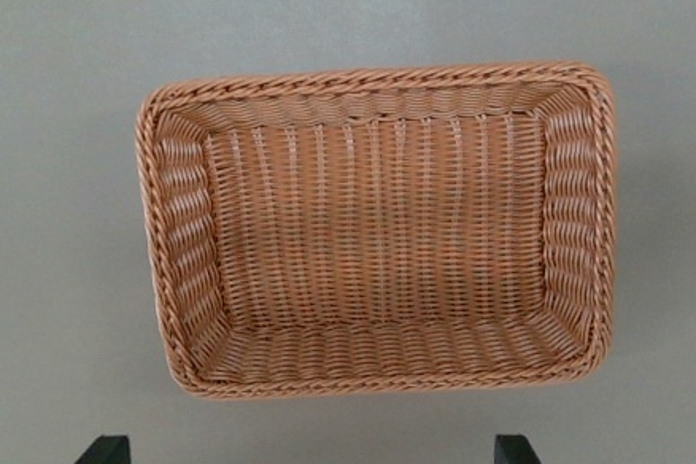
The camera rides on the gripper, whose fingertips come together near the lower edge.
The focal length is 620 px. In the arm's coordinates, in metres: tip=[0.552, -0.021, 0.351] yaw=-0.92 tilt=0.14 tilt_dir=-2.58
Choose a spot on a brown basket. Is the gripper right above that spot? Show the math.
Brown basket: pixel (364, 229)
Spot straight below the gripper: (345, 196)
Error right in the image ≈ 0.016 m
Error up in the image ≈ -0.029 m
Image right, in the arm's axes = (cos(yaw), sin(yaw)) = (cos(-0.92), sin(-0.92)) = (0.606, -0.796)
Image up, in the arm's axes = (-sin(yaw), cos(yaw)) = (0.796, 0.606)
Move = error right × image right + error up × image up = 0.016 × (0.606, -0.796) + (-0.029) × (0.796, 0.606) = (-0.013, -0.030) m
Target = tip + move = (0.552, -0.021) + (-0.013, -0.030) = (0.539, -0.051) m
Length of the move = √((-0.013)² + (-0.030)²) = 0.033 m
Lined up (within 0.02 m)? 0.033 ≥ 0.02, so no
